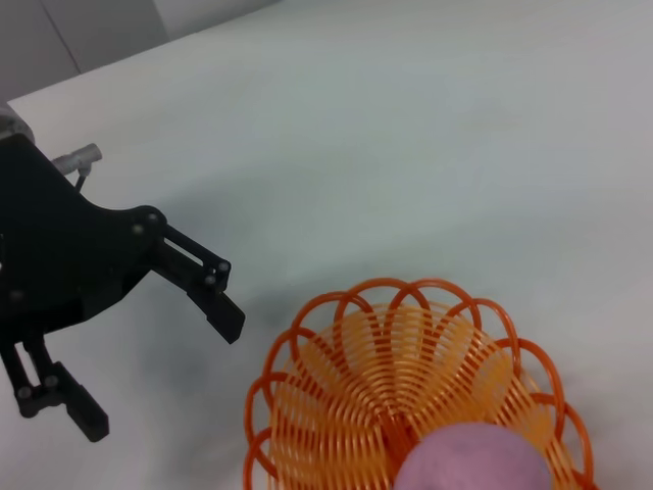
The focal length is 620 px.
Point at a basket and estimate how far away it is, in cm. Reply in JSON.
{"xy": [404, 368], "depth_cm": 29.2}
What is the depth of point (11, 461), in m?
0.321
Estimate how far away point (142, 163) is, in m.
0.498
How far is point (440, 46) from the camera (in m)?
0.522
